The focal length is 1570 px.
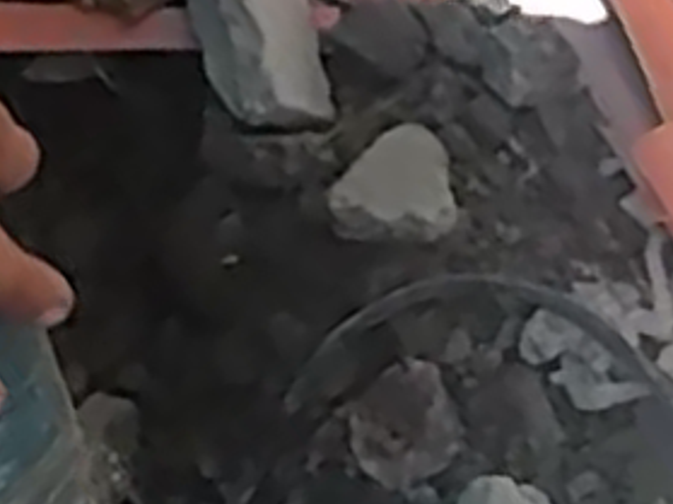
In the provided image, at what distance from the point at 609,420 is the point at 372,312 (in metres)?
0.115

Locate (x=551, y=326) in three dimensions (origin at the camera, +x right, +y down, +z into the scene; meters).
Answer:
(0.089, 0.031, 0.645)

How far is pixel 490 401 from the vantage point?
0.648m

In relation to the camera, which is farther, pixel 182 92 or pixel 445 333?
pixel 182 92

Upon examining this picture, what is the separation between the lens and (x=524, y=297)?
653mm

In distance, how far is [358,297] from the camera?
69.0cm

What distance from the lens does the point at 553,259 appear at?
0.676m

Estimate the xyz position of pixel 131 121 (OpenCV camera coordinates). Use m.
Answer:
(-0.099, -0.063, 0.770)

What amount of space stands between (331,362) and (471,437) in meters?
0.076

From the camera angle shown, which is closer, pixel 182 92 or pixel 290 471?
pixel 290 471

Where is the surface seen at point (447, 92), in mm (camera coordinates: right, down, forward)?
(51, -73, 723)

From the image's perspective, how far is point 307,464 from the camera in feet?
2.198

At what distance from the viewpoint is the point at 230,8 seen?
0.733 m

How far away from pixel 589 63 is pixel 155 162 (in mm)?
213

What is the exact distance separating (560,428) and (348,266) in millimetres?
124

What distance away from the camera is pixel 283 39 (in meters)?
0.740

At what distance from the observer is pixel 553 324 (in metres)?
0.644

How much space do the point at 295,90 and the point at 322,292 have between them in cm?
9.8

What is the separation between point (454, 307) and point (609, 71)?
142mm

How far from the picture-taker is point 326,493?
656 mm
